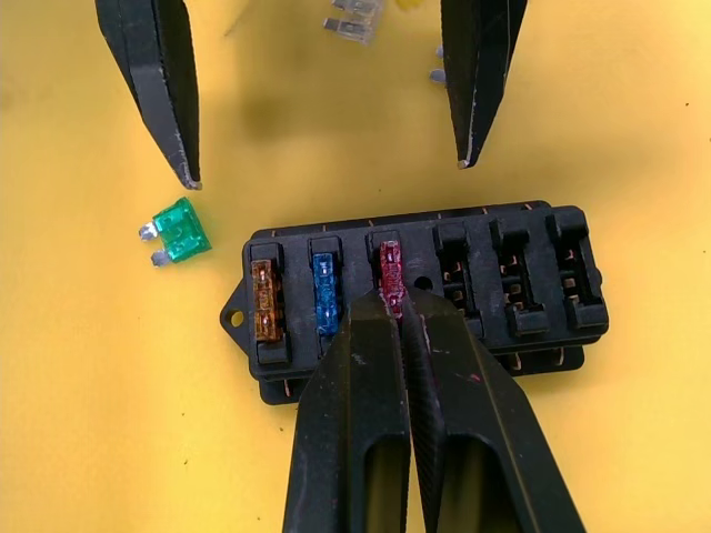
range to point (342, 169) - 142 mm
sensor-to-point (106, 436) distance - 122 mm
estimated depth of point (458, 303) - 112 mm
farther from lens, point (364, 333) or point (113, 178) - point (113, 178)
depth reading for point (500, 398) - 64 mm
